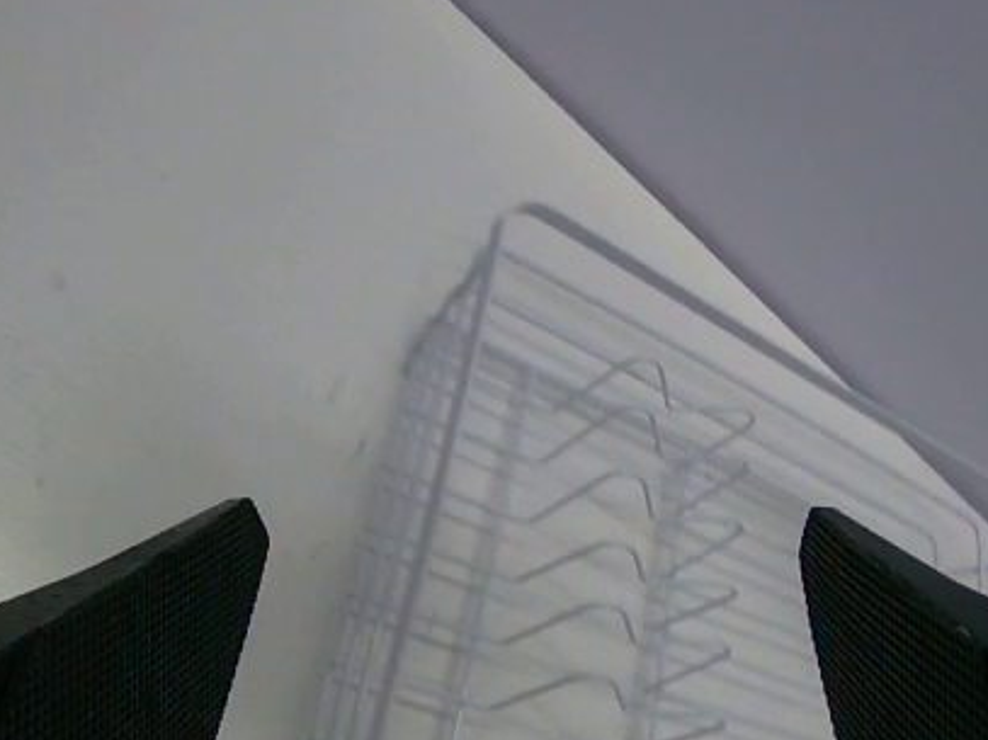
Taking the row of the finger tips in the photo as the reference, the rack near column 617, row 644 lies below it.
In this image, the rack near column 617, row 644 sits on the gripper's right.
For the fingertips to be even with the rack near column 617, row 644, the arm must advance 0.139 m.
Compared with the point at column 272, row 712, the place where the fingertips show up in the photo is higher.
